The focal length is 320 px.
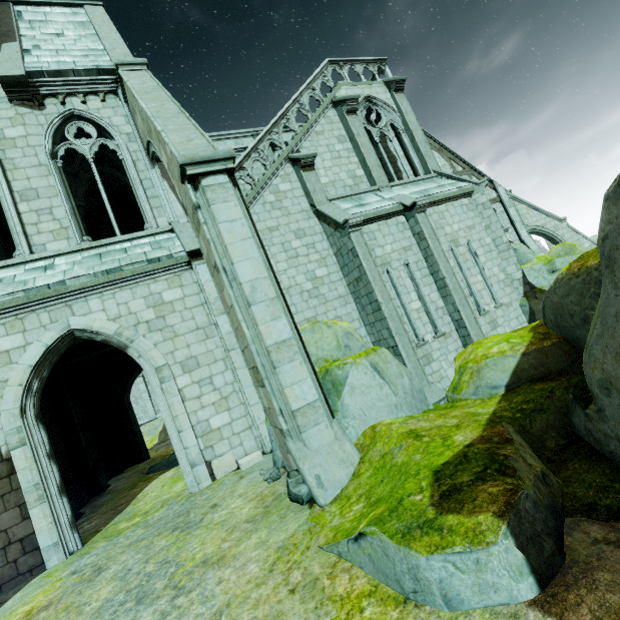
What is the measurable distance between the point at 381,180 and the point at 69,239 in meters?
11.3

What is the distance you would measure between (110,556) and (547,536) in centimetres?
718

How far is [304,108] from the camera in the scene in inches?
537

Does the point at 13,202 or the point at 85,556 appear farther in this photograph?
the point at 13,202

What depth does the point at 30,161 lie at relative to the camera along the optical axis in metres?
9.22

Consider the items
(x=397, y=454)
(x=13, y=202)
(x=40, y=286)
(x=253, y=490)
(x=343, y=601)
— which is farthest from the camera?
(x=13, y=202)

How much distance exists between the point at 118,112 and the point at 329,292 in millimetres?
9053

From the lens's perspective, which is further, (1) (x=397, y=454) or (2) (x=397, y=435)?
(2) (x=397, y=435)

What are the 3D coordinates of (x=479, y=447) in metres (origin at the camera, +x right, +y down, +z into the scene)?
(1.87, 1.51, 3.51)

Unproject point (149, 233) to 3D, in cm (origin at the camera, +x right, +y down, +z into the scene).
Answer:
(-475, -226, 957)

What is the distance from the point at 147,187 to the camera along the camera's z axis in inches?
398

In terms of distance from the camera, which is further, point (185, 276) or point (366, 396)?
point (185, 276)

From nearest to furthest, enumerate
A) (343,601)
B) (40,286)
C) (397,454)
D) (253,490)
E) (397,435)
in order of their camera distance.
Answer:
1. (343,601)
2. (397,454)
3. (397,435)
4. (253,490)
5. (40,286)

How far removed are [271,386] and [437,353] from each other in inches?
332

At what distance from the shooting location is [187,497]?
25.8 feet

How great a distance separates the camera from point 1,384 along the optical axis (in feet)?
23.8

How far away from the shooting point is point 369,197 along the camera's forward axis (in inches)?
507

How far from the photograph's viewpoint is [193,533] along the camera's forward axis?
5.46 meters

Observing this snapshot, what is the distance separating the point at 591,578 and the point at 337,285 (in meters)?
10.4

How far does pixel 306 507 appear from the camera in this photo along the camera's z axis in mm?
4717

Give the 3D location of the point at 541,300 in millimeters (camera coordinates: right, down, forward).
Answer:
(9801, -384, 13482)

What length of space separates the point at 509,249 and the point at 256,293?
1297 centimetres

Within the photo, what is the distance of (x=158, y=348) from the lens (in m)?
8.45
